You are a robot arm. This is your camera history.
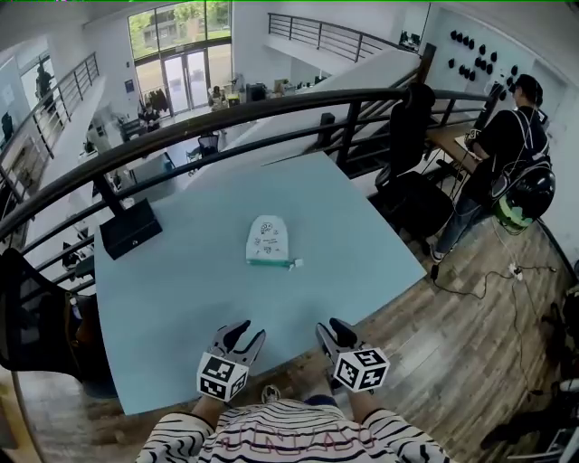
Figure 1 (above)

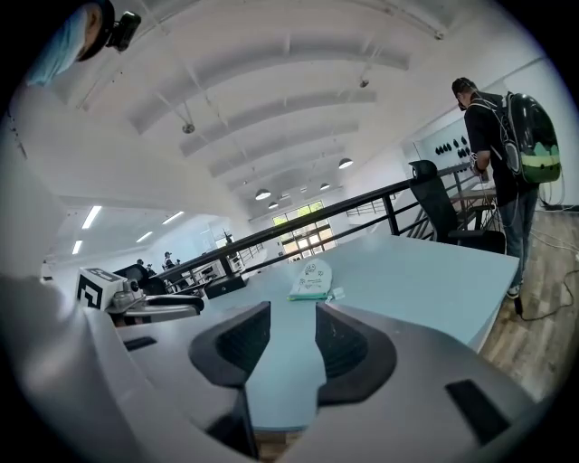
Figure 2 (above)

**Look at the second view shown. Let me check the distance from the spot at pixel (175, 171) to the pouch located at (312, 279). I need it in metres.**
Approximately 4.84m.

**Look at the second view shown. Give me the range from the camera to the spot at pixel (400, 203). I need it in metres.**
Approximately 2.56m.

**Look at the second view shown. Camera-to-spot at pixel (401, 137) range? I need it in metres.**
Approximately 2.98m.

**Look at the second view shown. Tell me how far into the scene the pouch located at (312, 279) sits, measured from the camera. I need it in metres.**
Approximately 0.48m.

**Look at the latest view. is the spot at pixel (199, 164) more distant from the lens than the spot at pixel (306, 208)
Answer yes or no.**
No.

